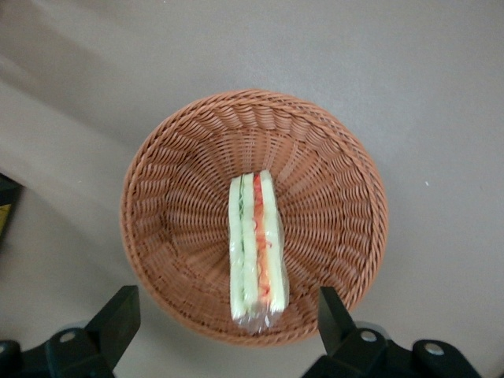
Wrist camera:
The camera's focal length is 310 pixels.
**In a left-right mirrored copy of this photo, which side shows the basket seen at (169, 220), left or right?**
Right.

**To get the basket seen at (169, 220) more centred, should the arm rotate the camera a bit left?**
Yes.

